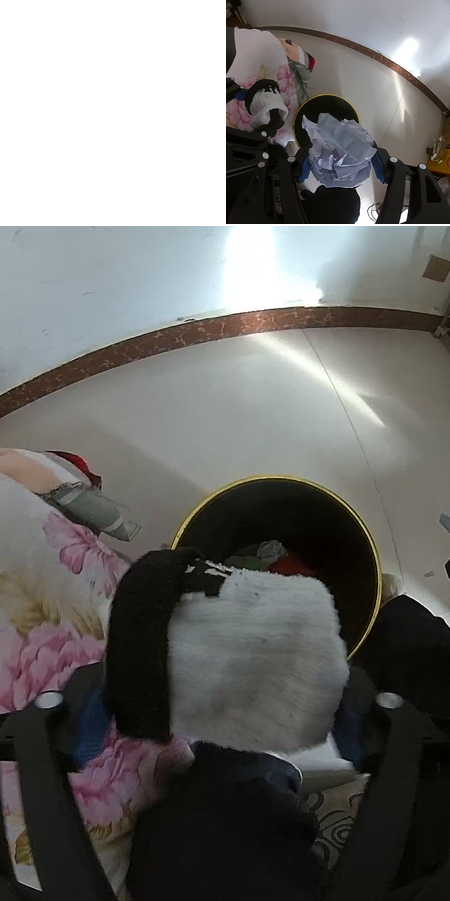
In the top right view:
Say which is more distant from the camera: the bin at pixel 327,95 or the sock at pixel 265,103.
The bin.

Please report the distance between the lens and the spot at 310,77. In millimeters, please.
About 411 mm.

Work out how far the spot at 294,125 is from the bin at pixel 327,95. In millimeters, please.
About 179 mm.

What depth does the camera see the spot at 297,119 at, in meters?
About 0.406 m.

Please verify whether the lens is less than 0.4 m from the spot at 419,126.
Nope.

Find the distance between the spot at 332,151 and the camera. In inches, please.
About 3.4 in.

